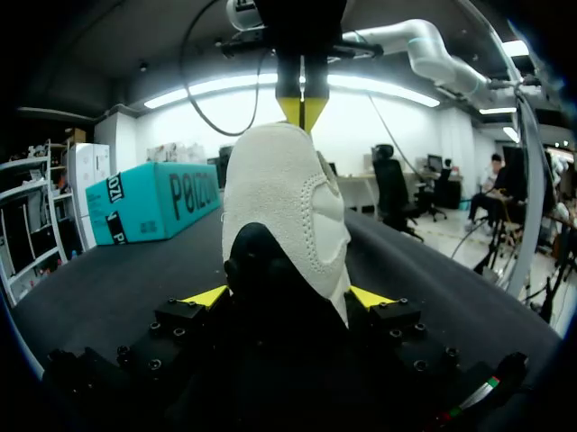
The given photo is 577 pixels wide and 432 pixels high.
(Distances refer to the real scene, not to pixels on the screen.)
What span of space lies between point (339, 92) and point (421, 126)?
2.103 m

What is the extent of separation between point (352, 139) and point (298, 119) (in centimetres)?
344.2

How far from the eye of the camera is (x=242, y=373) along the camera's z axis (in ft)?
0.248

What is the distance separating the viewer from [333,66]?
2281 mm

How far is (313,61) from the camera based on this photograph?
118mm

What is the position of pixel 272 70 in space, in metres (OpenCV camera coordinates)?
(-0.251, -2.310, 2.252)

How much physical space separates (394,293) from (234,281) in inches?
4.85

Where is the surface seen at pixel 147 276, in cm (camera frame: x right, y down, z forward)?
(-17.5, 6.9, 18.0)

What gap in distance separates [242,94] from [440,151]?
458.5cm

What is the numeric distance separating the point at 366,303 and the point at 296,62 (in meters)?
0.178

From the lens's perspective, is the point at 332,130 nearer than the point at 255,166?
No

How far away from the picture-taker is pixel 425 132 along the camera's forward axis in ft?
10.500

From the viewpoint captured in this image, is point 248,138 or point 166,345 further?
point 248,138

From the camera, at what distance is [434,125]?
317.7 cm

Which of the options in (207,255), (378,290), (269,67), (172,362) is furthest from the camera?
(269,67)

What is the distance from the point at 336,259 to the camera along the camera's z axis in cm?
8.5

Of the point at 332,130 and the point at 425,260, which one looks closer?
the point at 425,260

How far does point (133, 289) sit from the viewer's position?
5.91 inches

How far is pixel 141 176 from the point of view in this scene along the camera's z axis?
0.283m

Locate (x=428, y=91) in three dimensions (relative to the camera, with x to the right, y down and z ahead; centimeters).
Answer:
(292.9, -272.1, 246.6)

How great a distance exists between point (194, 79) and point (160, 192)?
307.9 centimetres

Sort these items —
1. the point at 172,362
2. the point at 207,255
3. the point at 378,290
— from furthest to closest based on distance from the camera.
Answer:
the point at 207,255 > the point at 378,290 > the point at 172,362

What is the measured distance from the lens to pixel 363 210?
341.1cm
